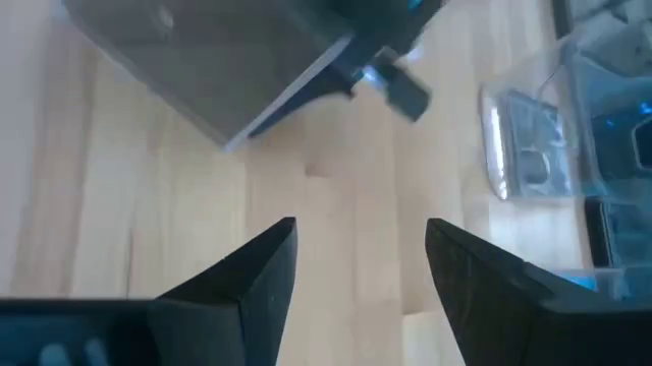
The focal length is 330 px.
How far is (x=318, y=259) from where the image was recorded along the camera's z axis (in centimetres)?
23.9

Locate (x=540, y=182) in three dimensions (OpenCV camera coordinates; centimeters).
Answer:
(28.3, -0.1, 43.7)

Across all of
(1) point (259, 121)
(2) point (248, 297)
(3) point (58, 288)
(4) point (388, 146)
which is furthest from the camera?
(4) point (388, 146)

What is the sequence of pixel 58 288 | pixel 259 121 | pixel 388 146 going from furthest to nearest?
pixel 388 146, pixel 259 121, pixel 58 288

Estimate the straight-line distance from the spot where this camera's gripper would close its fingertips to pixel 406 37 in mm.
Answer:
92

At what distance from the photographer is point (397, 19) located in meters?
0.137

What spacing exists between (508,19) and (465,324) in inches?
21.00

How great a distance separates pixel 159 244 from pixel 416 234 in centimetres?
20.2

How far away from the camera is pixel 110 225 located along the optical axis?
17.9 centimetres

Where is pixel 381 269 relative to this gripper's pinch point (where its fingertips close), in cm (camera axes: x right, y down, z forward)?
(3.3, 5.0, 15.5)

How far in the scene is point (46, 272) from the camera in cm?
16.2

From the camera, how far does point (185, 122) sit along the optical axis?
8.27 inches

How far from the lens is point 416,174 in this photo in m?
0.310

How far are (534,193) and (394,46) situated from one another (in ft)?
1.213

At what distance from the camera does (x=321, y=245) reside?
0.243 metres

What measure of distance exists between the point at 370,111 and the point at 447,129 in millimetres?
104

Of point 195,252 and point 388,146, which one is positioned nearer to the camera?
point 195,252

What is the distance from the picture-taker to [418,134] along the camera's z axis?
0.324 meters

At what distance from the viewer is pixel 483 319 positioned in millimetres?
75

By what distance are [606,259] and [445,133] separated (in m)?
0.354

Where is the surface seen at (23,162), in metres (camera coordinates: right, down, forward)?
(-0.153, -0.011, 0.165)

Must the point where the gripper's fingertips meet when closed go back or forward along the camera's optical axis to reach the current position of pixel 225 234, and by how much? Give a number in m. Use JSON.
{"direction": "forward", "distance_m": 0.101}

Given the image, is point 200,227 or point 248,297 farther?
point 200,227

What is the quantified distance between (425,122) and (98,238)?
0.286 meters

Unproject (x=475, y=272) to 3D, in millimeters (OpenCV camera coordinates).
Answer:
(35, 21, 78)

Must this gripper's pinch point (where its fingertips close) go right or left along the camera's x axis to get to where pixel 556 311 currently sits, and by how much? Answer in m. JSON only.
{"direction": "right", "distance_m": 0.028}

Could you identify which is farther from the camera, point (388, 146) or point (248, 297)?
point (388, 146)
